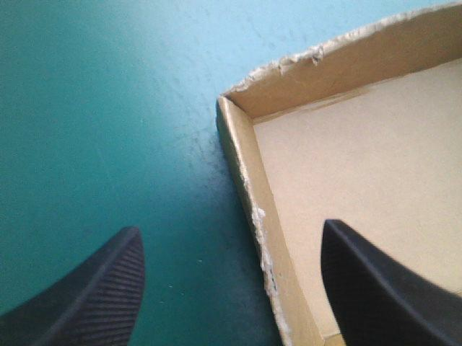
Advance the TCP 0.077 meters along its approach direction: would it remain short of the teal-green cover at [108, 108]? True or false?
true

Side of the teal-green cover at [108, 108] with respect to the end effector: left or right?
left

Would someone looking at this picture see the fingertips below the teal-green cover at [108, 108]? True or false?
true

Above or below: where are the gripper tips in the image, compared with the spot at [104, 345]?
above

